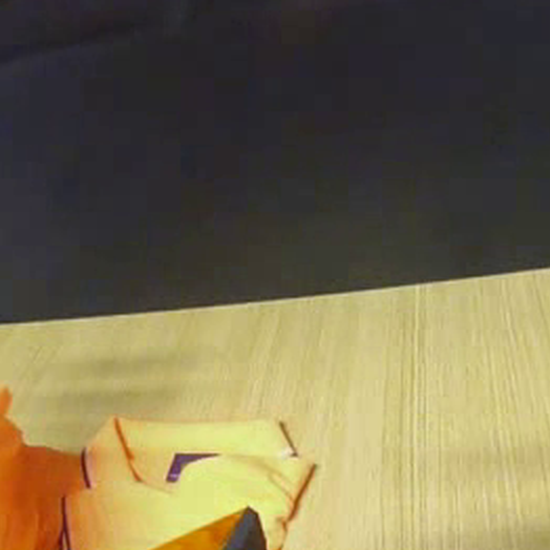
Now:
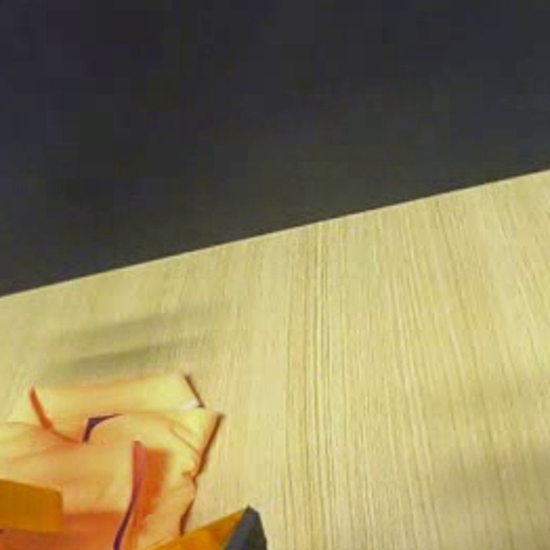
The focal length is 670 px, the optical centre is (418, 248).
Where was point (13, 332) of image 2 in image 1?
[95, 355]
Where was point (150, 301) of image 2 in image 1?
[243, 342]
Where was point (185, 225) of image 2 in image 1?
[286, 271]
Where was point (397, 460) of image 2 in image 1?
[489, 523]
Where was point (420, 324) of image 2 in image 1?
[517, 394]
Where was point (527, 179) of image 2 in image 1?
out of view
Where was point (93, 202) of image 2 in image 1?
[197, 238]
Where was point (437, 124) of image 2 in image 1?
out of view
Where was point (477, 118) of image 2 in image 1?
out of view
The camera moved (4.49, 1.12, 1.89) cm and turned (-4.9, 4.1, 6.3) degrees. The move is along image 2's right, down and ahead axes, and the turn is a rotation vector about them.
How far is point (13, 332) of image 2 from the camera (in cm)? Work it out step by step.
Match in image 1: (95, 355)
Lens distortion: too large to triangulate
Estimated depth ≈ 56.3 cm
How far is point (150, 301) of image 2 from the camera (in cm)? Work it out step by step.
Match in image 1: (243, 342)
Lens distortion: too large to triangulate
Estimated depth ≈ 55.0 cm
